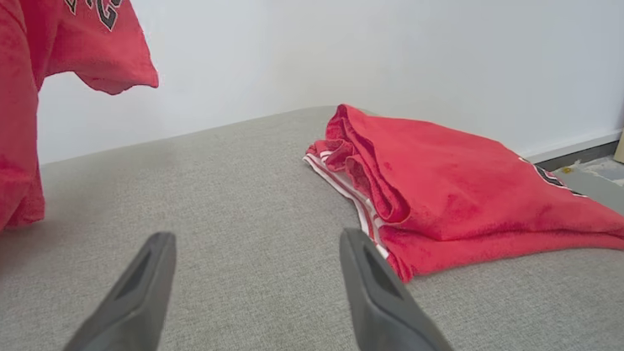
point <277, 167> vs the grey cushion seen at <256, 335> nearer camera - the grey cushion seen at <256, 335>
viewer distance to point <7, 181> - 22.9 centimeters
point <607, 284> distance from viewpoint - 26.4 centimeters
